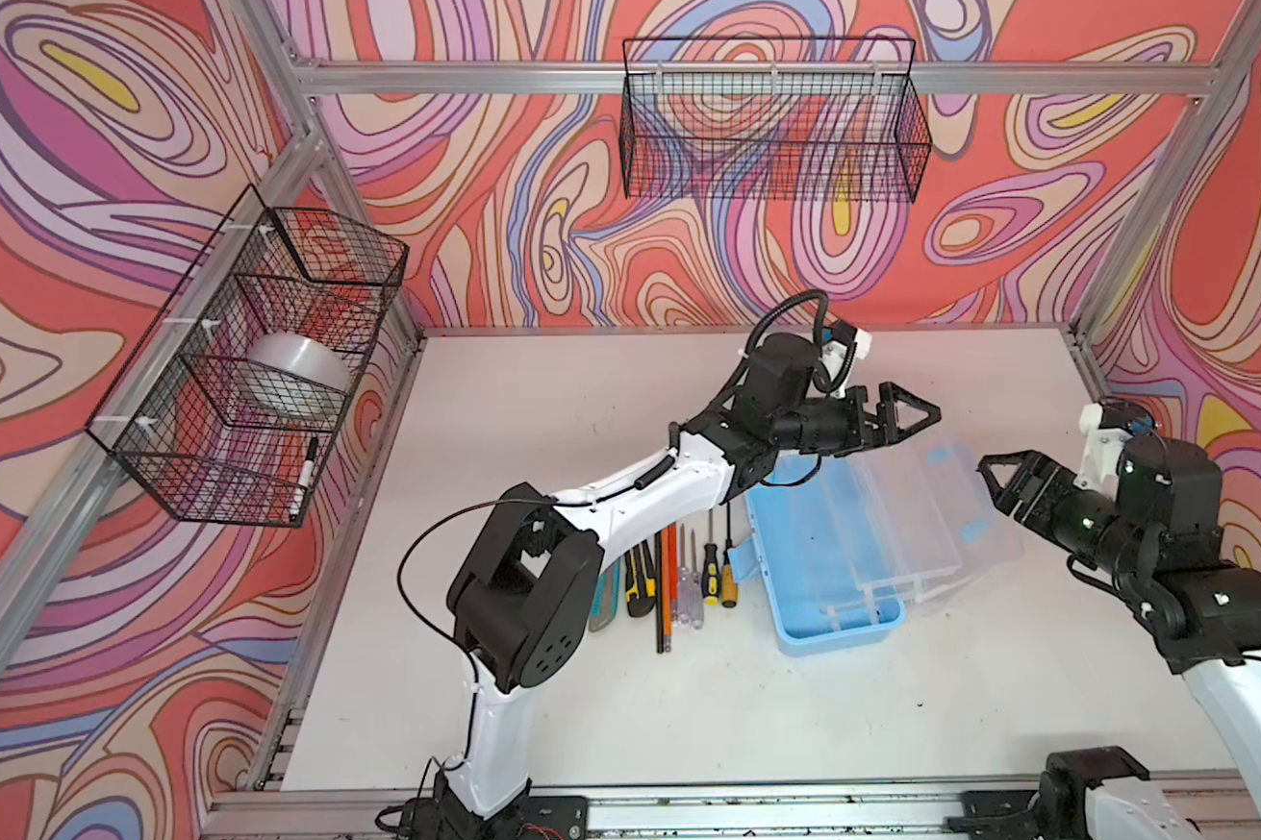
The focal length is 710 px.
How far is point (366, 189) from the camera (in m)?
1.051
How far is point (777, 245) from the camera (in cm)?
115.9
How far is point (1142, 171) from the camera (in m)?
1.059
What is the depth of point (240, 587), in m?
0.823
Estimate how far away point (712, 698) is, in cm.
84.2
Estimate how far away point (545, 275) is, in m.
1.195
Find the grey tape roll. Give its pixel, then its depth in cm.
(288, 376), 70.7 cm
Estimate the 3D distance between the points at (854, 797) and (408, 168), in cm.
101.9
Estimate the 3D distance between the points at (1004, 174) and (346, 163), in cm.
96.5
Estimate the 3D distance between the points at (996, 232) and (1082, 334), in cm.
29.5
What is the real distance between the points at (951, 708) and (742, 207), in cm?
76.3
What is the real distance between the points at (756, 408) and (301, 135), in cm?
74.3
